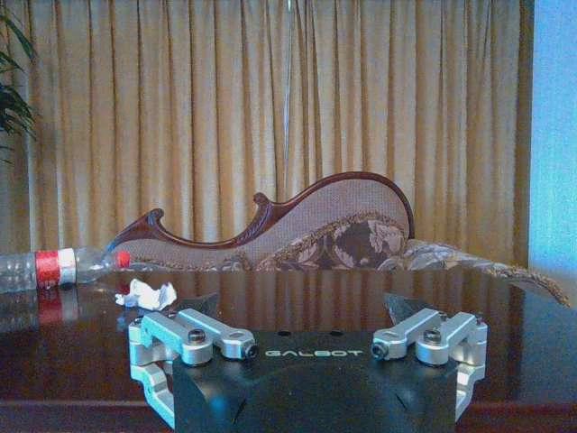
What distance is the surface at x=319, y=252 from the camera at? Roughly is fine.
Answer: It's 161cm away.
Which is farther out, the surface at x=52, y=72 or the surface at x=535, y=372?
Answer: It's the surface at x=52, y=72.
Quick one: depth of the surface at x=24, y=96? Roughly is fine.
Answer: Somewhere near 236cm.
